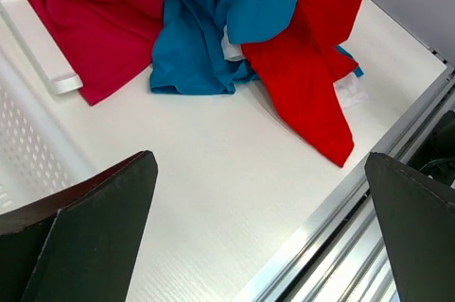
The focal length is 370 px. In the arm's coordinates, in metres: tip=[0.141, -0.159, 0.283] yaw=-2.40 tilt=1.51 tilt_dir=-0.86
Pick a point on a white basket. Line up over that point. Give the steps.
White basket: at (20, 159)
Spot straight below the gripper: (166, 287)
Error right in the picture ≈ -0.155 m
Error up in the picture ≈ 0.091 m
Picture right, in the arm's axes = (cos(yaw), sin(yaw)) = (cos(-2.40), sin(-2.40)) = (-0.737, -0.675)
Picture up, in the arm's axes = (-sin(yaw), cos(yaw)) = (0.675, -0.737)
Move = error right * picture right + error up * picture up = -0.155 * (-0.737, -0.675) + 0.091 * (0.675, -0.737) = (0.176, 0.038) m
Target = tip + move = (0.141, -0.159) + (0.176, 0.038) = (0.317, -0.121) m
Distance to move = sqrt(0.176^2 + 0.038^2) = 0.180 m
Lined up before the move (within 0.02 m)? 0.180 >= 0.02, so no
